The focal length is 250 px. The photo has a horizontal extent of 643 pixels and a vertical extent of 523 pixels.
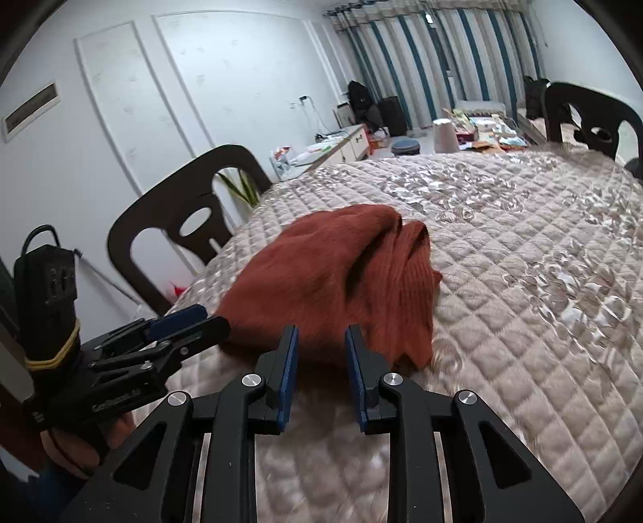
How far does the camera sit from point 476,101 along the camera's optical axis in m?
2.484

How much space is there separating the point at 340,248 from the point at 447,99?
416.1 centimetres

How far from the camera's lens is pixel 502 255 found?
0.671 feet

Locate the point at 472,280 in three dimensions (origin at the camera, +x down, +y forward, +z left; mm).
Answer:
(10, 201, -142)

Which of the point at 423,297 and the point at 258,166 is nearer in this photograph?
the point at 423,297

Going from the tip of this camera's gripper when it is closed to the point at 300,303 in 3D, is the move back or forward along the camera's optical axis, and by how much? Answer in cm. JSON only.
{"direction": "forward", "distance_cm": 3.6}

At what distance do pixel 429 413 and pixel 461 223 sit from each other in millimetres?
266

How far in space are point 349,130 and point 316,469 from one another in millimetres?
2953

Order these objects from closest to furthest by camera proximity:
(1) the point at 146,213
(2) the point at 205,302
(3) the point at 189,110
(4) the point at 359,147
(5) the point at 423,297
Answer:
(5) the point at 423,297 < (2) the point at 205,302 < (1) the point at 146,213 < (3) the point at 189,110 < (4) the point at 359,147

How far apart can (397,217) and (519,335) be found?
155 mm

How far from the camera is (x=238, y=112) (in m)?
1.561

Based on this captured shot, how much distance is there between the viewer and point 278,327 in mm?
159

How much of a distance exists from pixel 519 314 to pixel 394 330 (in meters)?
0.119

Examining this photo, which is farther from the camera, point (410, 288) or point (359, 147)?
point (359, 147)

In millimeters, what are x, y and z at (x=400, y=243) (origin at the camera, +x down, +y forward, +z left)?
(-23, 211, -71)

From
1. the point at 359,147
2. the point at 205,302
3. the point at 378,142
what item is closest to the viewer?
the point at 205,302

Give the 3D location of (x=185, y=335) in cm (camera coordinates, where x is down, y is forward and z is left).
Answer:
(4.1, 13.6, 8.5)

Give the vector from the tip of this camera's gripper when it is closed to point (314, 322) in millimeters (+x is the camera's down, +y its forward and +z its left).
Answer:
(-4, 21, 5)

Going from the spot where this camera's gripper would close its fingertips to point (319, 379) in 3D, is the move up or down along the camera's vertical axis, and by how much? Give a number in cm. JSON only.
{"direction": "down", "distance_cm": 5.2}

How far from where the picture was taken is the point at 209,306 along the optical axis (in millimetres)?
318

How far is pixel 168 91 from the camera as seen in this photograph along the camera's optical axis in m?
1.043

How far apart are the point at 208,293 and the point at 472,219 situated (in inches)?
14.96

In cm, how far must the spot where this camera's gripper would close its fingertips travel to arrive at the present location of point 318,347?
1.6

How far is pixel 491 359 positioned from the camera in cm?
14.2

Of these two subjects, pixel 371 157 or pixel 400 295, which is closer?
pixel 400 295

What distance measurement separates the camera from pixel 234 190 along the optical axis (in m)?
1.605

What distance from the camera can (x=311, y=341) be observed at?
0.473 ft
